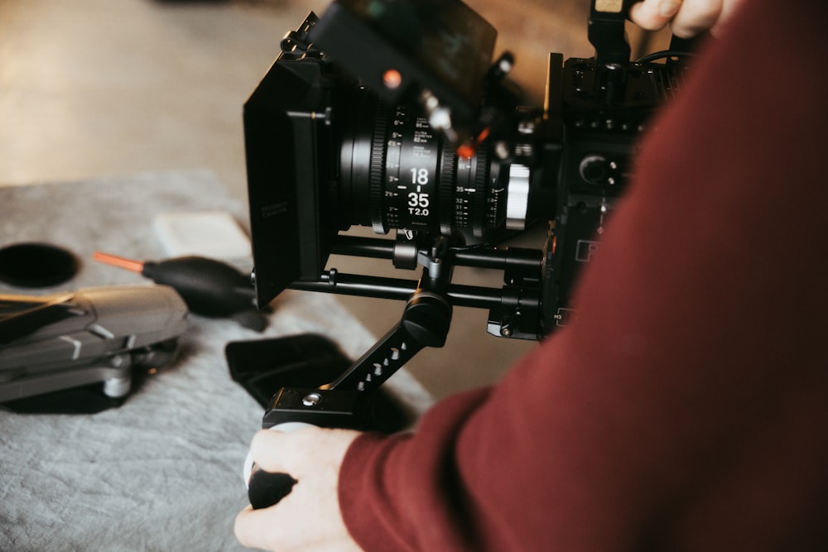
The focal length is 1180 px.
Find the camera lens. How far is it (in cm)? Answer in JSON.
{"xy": [413, 174], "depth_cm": 80.5}
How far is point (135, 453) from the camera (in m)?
0.91
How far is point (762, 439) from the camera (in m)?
0.57
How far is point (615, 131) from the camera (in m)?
0.74
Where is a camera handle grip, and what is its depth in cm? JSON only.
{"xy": [269, 480], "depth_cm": 76.5}
